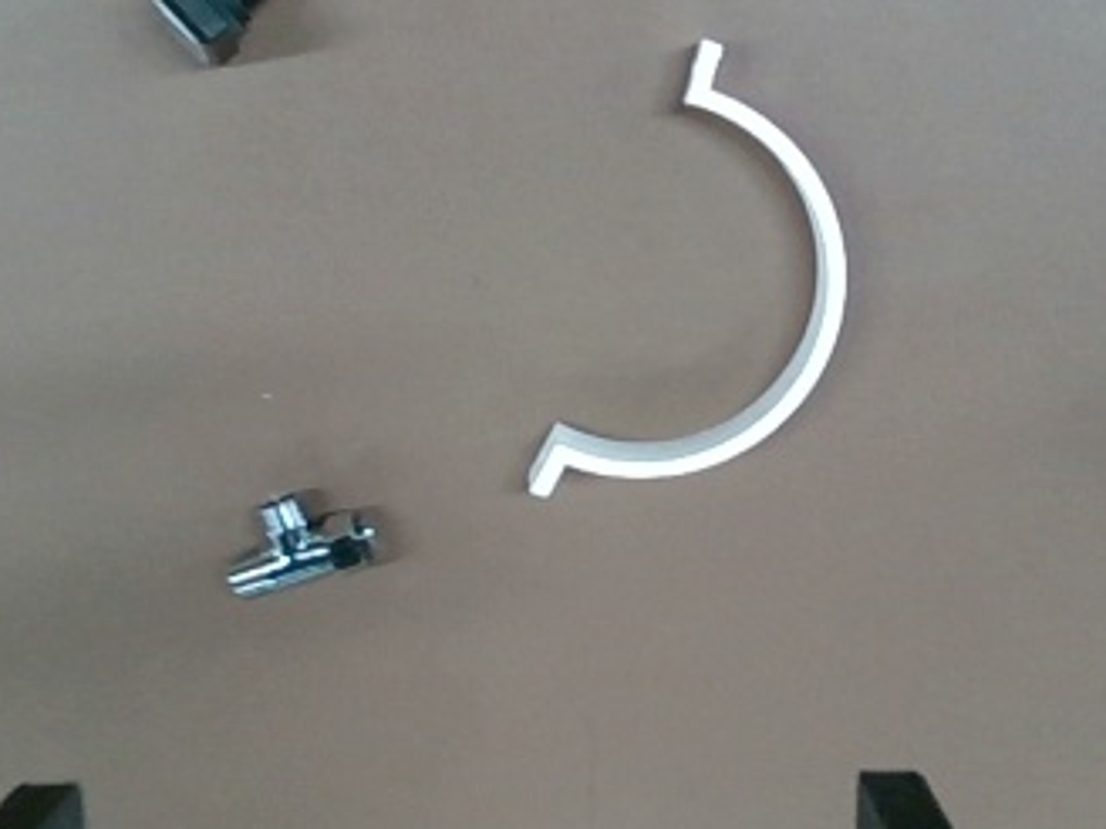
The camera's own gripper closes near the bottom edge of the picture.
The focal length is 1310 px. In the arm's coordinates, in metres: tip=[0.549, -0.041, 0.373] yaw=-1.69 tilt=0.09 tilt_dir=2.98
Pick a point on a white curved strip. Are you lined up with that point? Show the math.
White curved strip: pixel (628, 459)
Going straight down, the gripper lands at: (539, 301)
Offset right in the picture ≈ 0.036 m
Offset up in the picture ≈ -0.063 m
Picture right, in the arm's axes = (cos(yaw), sin(yaw)) = (cos(-1.69), sin(-1.69)) = (-0.119, -0.993)
Picture up, in the arm's axes = (-sin(yaw), cos(yaw)) = (0.993, -0.119)
Move = offset right · picture right + offset up · picture up = 0.036 · (-0.119, -0.993) + (-0.063) · (0.993, -0.119) = (-0.067, -0.028) m
Target = tip + move = (0.549, -0.041) + (-0.067, -0.028) = (0.482, -0.069) m
Length of the move = √((-0.067)² + (-0.028)²) = 0.073 m
Lined up (within 0.02 m)? 0.073 ≥ 0.02, so no
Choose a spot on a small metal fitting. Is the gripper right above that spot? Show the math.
Small metal fitting: pixel (305, 550)
Going straight down, the gripper lands at: (539, 301)
Offset right in the picture ≈ -0.098 m
Offset up in the picture ≈ -0.099 m
Picture right, in the arm's axes = (cos(yaw), sin(yaw)) = (cos(-1.69), sin(-1.69)) = (-0.119, -0.993)
Picture up, in the arm's axes = (-sin(yaw), cos(yaw)) = (0.993, -0.119)
Move = offset right · picture right + offset up · picture up = -0.098 · (-0.119, -0.993) + (-0.099) · (0.993, -0.119) = (-0.087, 0.109) m
Target = tip + move = (0.549, -0.041) + (-0.087, 0.109) = (0.462, 0.068) m
Length of the move = √((-0.087)² + 0.109²) = 0.139 m
Lined up (within 0.02 m)? 0.139 ≥ 0.02, so no
